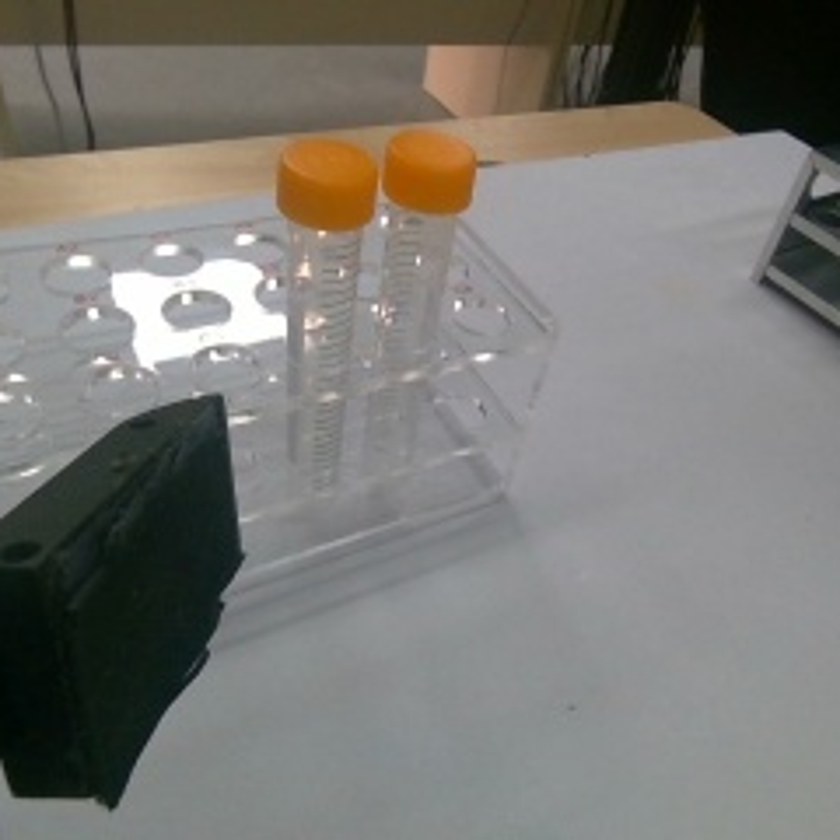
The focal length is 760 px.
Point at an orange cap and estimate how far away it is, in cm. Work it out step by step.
Position in the image: (327, 169)
Opposite edges: (278, 185), (376, 185)
Size in pixels = 376 - 278 = 98 px
Real size ≈ 2.0 cm
Distance = focal length × real size / size in pixels = 760 × 2.0 / 98 = 15.5 cm
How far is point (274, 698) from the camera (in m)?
0.20
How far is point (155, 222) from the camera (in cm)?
34.2
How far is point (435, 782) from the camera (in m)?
0.19
